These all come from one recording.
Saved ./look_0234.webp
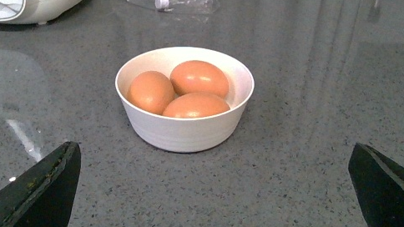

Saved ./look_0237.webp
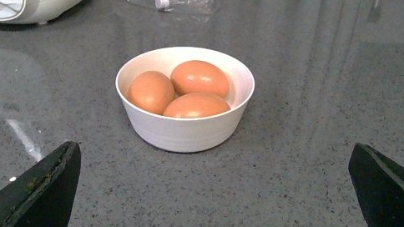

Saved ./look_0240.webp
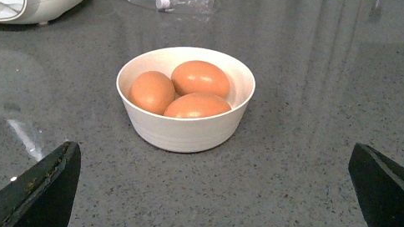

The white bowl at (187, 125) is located 141 millimeters from the end effector's fingertips.
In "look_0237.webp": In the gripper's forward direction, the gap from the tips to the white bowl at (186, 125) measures 115 millimeters.
